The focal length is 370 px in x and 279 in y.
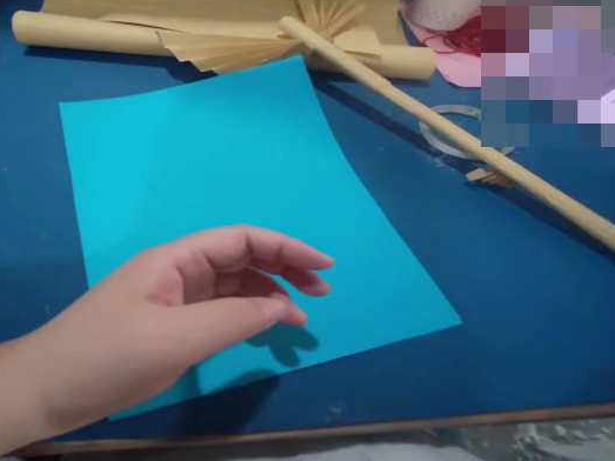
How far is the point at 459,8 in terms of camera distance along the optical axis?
0.44 meters

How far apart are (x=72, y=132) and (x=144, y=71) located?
0.374 feet

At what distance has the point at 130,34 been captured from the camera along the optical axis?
0.29 m

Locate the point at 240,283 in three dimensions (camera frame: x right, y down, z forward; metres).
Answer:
(-0.036, 0.036, 0.189)

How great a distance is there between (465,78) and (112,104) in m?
0.36

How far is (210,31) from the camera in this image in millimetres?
317

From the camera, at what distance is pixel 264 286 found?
18.8 centimetres

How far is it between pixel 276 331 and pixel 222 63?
28.5 cm

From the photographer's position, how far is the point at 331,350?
8.76 inches

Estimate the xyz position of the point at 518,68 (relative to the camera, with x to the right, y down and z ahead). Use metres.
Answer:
(0.194, -0.205, 0.387)

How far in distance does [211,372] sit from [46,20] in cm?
39.6

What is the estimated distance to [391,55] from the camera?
367 mm

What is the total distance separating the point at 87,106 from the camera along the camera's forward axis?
262 millimetres

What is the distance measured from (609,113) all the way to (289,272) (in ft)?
1.33

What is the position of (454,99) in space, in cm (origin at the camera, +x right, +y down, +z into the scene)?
(14.2, -17.6, 39.9)

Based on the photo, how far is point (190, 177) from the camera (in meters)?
0.24

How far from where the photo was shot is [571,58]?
1.257 feet

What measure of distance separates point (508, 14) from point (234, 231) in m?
0.42
